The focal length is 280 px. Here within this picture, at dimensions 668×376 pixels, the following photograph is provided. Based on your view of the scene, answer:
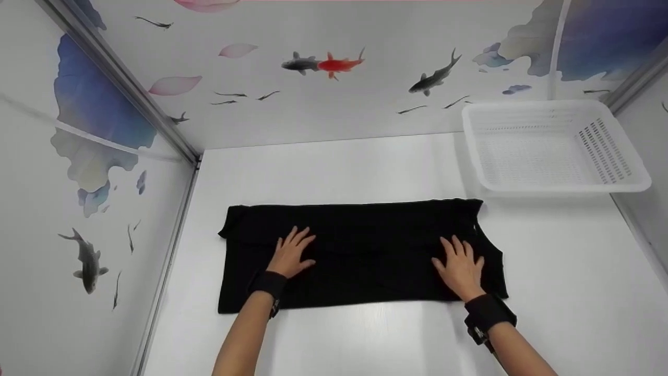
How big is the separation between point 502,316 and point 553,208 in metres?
0.375

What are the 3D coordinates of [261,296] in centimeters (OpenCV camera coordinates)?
(-12.2, 19.8, 50.2)

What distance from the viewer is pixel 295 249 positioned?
625 mm

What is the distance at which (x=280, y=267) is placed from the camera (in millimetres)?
577

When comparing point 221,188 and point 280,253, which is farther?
point 221,188

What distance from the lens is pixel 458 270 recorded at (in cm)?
55.9

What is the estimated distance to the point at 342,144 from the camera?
873 mm

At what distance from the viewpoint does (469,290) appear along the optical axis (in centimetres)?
52.0

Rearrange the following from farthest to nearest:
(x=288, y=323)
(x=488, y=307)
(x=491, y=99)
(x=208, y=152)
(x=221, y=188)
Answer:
1. (x=208, y=152)
2. (x=221, y=188)
3. (x=491, y=99)
4. (x=288, y=323)
5. (x=488, y=307)

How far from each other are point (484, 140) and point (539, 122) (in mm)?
152

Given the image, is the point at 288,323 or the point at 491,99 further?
the point at 491,99

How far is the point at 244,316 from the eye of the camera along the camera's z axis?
0.456 metres

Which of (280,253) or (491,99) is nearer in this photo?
(280,253)

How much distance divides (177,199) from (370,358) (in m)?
0.688

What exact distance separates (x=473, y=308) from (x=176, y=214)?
800 mm

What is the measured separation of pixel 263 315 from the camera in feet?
1.553

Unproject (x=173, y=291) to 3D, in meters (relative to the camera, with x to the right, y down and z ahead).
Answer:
(-0.376, 0.250, 0.668)

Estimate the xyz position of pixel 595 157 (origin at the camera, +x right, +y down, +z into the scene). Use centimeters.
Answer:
(67.7, -7.5, 70.4)

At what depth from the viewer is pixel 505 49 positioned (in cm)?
61.1

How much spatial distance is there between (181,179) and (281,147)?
33.1cm

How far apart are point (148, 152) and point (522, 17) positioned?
0.916 meters

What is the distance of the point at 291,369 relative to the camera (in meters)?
0.572

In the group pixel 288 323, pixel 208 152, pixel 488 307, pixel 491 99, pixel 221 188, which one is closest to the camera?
pixel 488 307
